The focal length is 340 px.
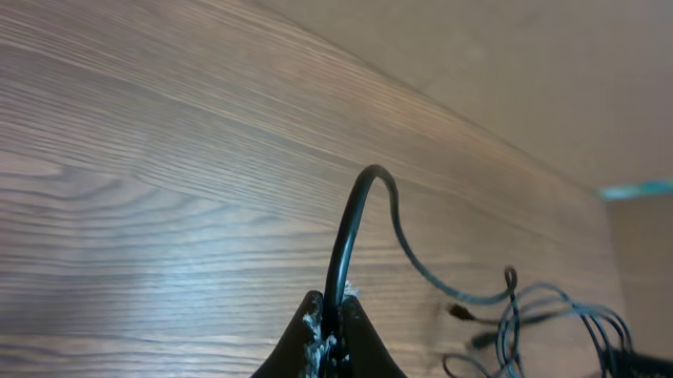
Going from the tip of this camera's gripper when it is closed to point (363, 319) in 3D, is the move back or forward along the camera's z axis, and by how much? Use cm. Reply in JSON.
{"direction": "back", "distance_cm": 1.9}

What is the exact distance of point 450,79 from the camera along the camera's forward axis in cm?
52.4

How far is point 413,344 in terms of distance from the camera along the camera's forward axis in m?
0.42

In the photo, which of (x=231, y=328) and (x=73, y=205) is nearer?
(x=73, y=205)

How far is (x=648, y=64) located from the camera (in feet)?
1.54

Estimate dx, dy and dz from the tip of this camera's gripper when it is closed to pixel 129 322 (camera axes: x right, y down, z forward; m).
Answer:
(-0.162, 0.071, 0.171)

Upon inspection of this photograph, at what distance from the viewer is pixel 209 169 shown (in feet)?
1.09

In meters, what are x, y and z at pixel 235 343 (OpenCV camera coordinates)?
(-0.092, 0.139, 0.307)

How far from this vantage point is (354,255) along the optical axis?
40.6 centimetres

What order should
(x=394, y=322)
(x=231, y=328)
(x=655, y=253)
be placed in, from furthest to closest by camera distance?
1. (x=655, y=253)
2. (x=394, y=322)
3. (x=231, y=328)

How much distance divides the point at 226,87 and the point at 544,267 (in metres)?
0.65

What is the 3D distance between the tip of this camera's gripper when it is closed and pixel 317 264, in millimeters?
284

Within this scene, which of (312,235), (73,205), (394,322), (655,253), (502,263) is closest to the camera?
(73,205)

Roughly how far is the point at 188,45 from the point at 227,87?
5.5cm

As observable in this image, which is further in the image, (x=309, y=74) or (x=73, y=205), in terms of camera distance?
(x=309, y=74)

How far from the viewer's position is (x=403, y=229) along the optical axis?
0.46m

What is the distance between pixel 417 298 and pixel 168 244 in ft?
1.02

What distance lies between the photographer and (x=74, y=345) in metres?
0.24

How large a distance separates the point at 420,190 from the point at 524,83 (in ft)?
0.77

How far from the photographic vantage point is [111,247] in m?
0.27

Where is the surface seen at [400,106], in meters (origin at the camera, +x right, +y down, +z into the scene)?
(0.095, -0.127, 0.520)

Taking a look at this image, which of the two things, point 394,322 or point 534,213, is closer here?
point 394,322

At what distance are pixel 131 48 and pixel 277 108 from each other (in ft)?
0.49

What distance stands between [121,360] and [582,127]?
29.72 inches

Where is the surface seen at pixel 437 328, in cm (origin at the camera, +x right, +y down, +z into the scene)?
(13.4, 18.5, 45.5)

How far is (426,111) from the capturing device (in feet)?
1.82

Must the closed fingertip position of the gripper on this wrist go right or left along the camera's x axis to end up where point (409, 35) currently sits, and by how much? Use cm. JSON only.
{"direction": "right", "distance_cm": 9.5}
